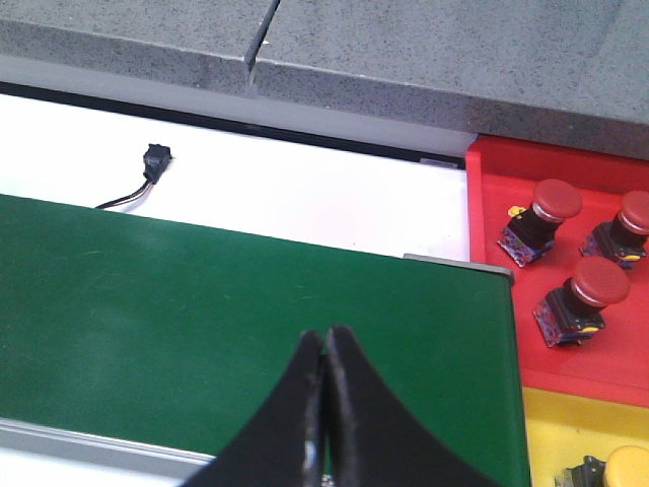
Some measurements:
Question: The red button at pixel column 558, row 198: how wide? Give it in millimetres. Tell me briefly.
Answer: roughly 35 mm

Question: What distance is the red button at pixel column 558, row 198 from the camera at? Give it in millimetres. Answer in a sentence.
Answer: Its depth is about 387 mm.

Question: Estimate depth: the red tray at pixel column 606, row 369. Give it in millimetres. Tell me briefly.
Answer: Roughly 385 mm from the viewpoint.

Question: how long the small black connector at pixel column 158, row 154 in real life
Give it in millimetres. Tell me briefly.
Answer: Estimated 36 mm.

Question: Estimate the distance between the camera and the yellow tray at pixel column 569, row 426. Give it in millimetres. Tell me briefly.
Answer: Approximately 356 mm.

